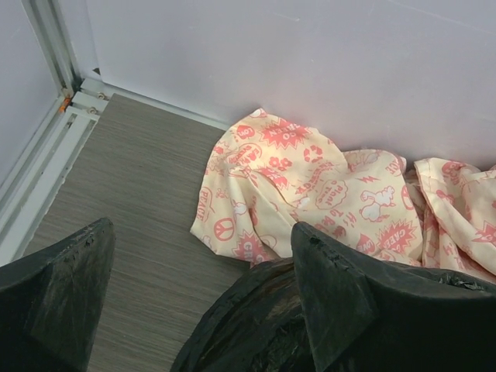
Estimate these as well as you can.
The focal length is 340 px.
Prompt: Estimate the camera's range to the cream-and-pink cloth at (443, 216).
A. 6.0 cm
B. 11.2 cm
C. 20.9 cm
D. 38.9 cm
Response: D

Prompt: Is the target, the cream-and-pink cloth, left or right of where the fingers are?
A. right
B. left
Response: A

